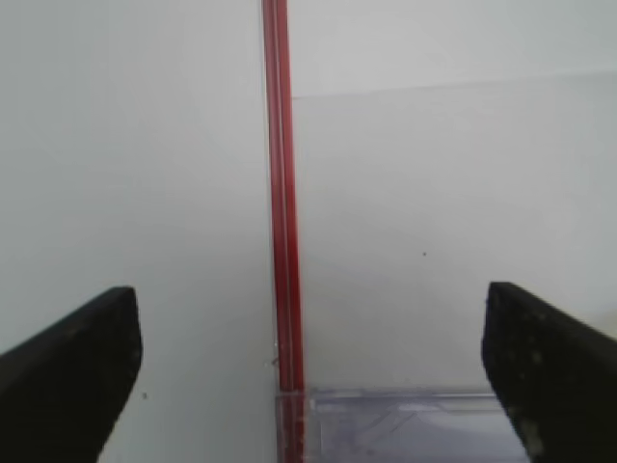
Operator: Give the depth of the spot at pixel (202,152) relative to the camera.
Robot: 207 mm.
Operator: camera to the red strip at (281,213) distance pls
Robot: 203 mm.
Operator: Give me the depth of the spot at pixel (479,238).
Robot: 196 mm.
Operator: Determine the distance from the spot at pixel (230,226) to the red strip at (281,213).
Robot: 23 mm.
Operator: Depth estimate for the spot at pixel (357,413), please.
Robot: 203 mm.
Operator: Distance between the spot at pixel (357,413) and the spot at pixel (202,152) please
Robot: 130 mm.
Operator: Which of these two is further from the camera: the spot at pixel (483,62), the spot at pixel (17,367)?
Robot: The spot at pixel (483,62).
